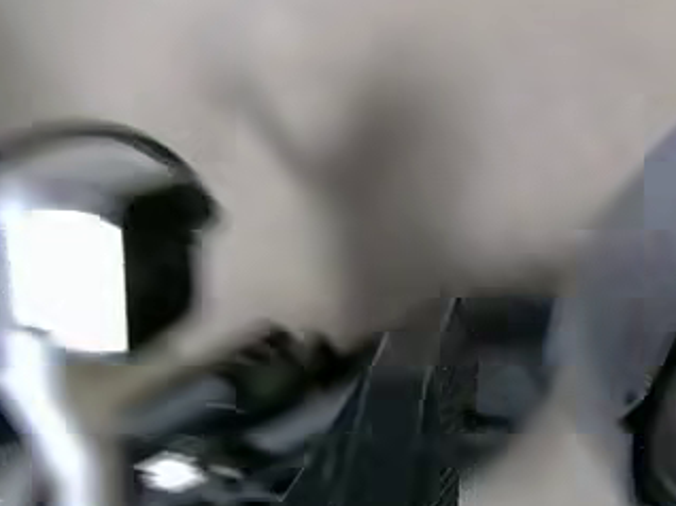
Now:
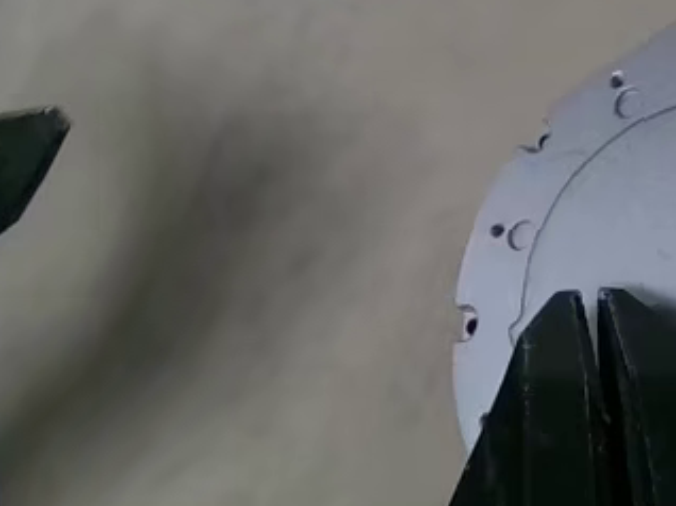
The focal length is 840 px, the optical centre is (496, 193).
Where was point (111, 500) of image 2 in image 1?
hidden
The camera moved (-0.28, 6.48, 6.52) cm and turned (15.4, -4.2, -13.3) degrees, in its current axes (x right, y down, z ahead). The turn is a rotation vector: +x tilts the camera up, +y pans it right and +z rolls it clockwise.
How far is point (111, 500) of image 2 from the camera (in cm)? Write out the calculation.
Match in image 1: hidden, so can't triangulate
Estimated depth ≈ 21.7 cm
